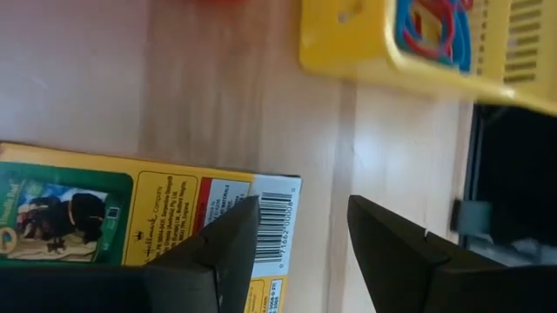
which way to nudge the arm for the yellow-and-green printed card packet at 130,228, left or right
I'm going with left.
